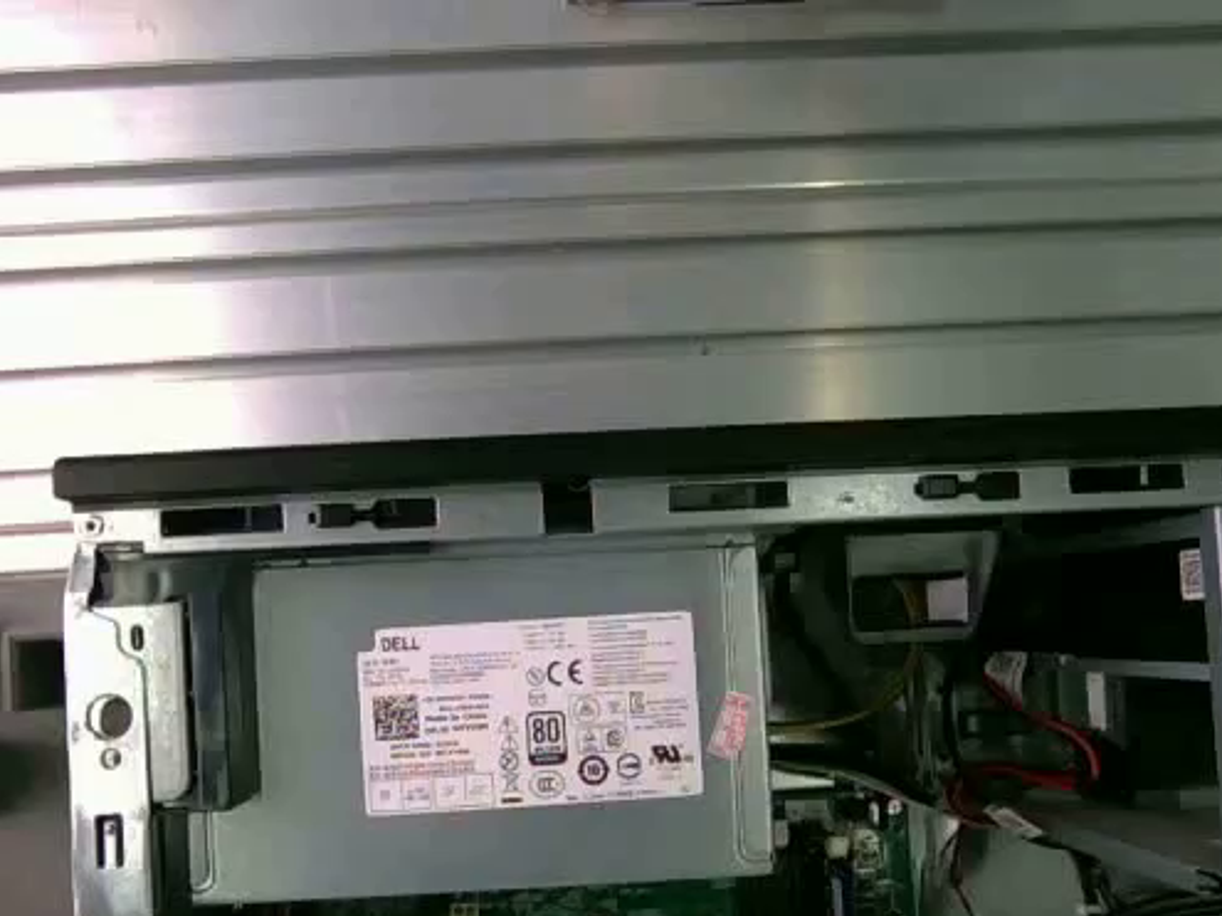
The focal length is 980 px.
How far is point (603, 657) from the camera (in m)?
0.225
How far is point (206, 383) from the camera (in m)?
0.382
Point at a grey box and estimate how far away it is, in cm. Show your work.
Pixel: (302, 840)
Edge pixels: (467, 556), (485, 888)
Size in pixels = sqrt((485 - 467)^2 + (888 - 556)^2) = 332 px
Actual size: about 7.6 cm
Distance = focal length * actual size / size in pixels = 980 * 7.6 / 332 = 22.4 cm
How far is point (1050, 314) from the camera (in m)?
0.389
